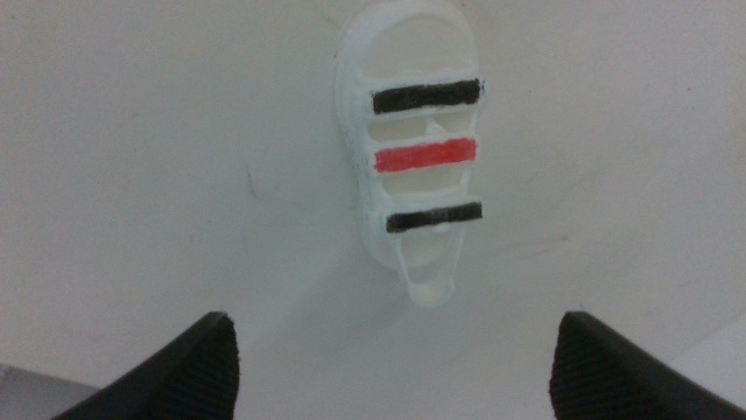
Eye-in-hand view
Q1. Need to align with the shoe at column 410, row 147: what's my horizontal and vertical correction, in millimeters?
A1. 6 mm to the right and 26 mm up.

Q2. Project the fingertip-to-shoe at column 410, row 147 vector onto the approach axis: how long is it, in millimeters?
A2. About 86 mm.

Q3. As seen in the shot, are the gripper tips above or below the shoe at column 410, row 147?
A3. Below.

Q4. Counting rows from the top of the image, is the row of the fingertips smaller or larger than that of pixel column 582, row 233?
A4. Larger.

